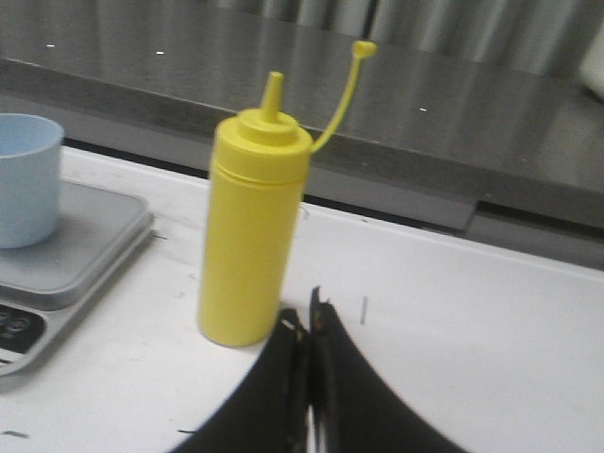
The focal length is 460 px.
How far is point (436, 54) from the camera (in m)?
1.05
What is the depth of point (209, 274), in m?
0.32
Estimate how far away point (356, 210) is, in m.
0.57
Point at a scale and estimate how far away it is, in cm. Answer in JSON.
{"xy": [51, 277], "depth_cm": 33.4}
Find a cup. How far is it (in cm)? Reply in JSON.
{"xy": [30, 139], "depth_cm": 35.2}
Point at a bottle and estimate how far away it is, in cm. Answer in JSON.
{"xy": [262, 151], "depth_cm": 26.8}
